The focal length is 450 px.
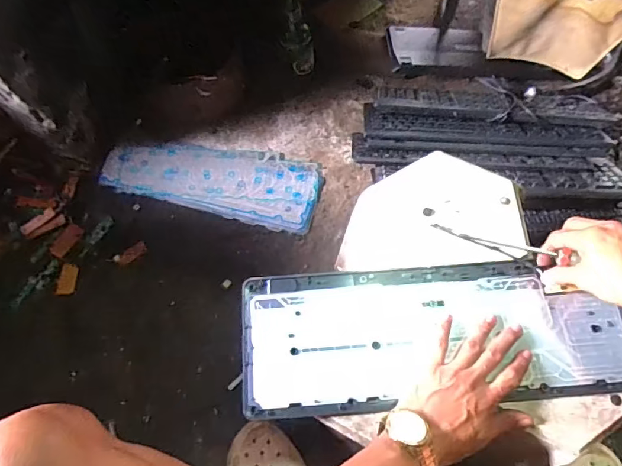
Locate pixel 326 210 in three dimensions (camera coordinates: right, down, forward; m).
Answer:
(0.030, -0.043, 0.856)

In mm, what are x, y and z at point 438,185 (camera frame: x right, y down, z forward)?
(170, -63, 598)

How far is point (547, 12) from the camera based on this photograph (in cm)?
80.9

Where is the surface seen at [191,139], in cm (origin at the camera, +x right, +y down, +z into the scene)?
(-24.0, -18.8, 91.2)

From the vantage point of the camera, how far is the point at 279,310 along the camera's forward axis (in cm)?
53.2

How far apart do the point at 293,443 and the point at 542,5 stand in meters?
0.85

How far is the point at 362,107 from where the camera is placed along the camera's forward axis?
937 mm

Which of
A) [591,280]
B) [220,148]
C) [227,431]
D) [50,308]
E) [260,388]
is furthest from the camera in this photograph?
[220,148]

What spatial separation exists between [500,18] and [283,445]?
82.8cm

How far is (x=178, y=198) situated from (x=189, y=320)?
0.780ft

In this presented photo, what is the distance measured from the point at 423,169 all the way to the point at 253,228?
1.170 feet

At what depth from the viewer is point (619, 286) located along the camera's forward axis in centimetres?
41.2

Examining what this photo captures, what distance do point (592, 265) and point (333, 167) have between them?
53.5 centimetres

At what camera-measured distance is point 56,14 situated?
0.74m

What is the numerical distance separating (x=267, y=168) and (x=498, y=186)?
1.484ft

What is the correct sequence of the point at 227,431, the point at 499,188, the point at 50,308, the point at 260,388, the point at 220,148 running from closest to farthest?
the point at 260,388, the point at 499,188, the point at 227,431, the point at 50,308, the point at 220,148

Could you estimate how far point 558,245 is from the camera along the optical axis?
1.573 feet

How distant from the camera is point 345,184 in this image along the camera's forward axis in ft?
2.88

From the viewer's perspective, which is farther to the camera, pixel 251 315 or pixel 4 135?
pixel 4 135

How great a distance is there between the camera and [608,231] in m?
0.44

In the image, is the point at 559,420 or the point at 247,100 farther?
the point at 247,100

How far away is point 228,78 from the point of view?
0.95m

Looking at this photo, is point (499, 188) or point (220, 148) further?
point (220, 148)
